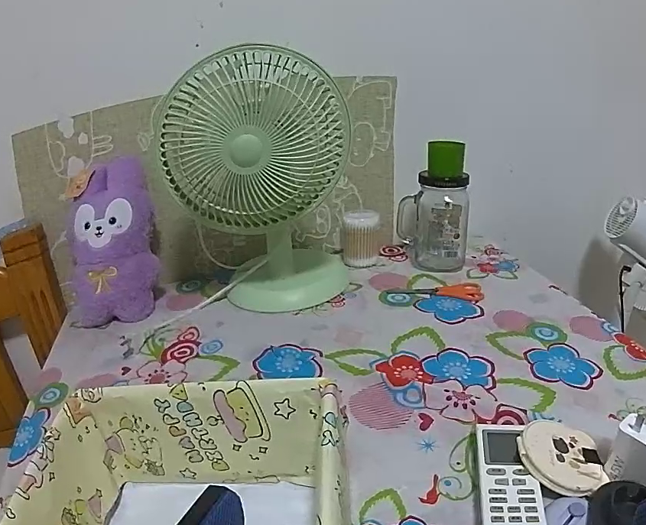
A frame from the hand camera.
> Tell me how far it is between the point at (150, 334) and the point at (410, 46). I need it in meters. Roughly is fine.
0.56
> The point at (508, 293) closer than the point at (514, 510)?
no
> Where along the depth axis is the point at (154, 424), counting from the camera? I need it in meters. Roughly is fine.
0.30
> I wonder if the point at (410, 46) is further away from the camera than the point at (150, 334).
yes
